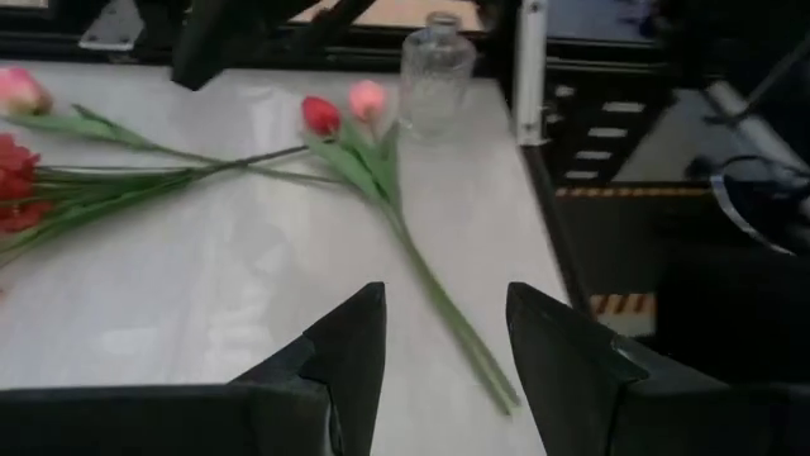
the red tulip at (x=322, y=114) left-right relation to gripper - left
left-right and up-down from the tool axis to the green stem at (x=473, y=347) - 35 millimeters to the right and 120 millimeters down
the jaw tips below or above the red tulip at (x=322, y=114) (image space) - below
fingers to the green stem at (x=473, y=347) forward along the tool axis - 148 millimeters
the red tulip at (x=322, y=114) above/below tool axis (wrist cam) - 28 millimeters up
